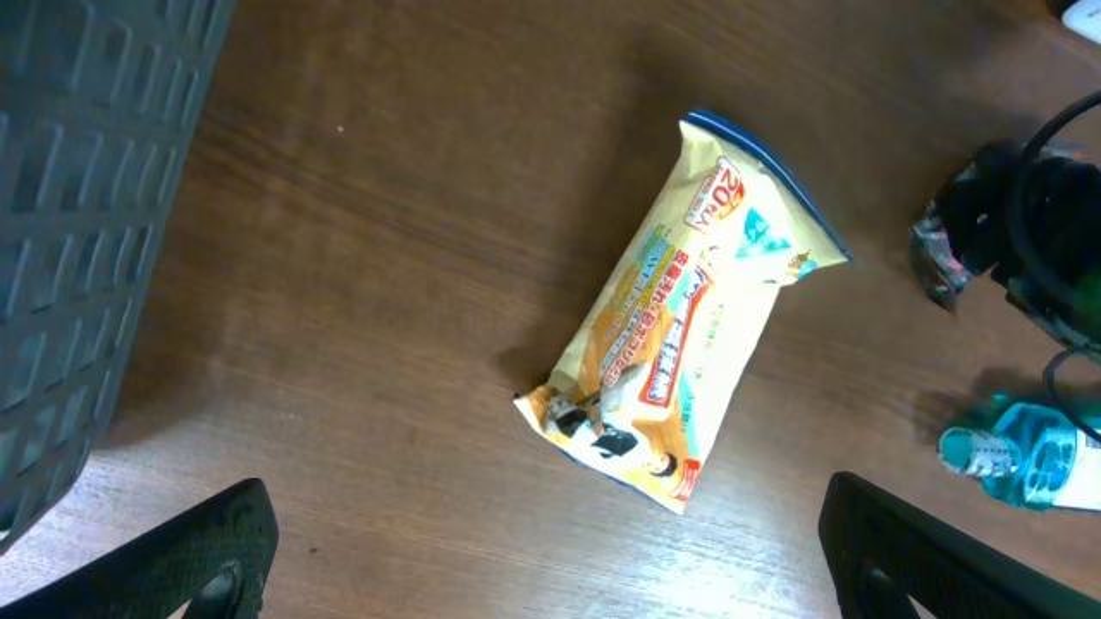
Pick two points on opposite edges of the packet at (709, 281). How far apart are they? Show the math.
Real size ≈ 19.6 cm
Edges: (597, 469), (781, 164)
Apparent size = √((781 − 597)² + (469 − 164)²) = 356 px
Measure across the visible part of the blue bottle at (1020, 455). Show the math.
Real size ≈ 7.0 cm
Edges: (1020, 403), (1020, 506)
Apparent size = 506 − 403 = 103 px
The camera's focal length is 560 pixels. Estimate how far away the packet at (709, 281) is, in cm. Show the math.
Distance = focal length × real size ÷ apparent size = 560 × 19.6 ÷ 356 = 30.8 cm
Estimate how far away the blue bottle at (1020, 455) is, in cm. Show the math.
Distance = focal length × real size ÷ apparent size = 560 × 7.0 ÷ 103 = 38.1 cm
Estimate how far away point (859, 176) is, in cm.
35.9
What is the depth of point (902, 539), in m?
0.07
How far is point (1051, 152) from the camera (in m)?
0.38
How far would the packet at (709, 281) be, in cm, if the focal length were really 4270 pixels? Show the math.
Distance = focal length × real size ÷ apparent size = 4270 × 19.6 ÷ 356 = 235.1 cm
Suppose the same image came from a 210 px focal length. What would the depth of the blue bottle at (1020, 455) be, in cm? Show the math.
Distance = focal length × real size ÷ apparent size = 210 × 7.0 ÷ 103 = 14.3 cm
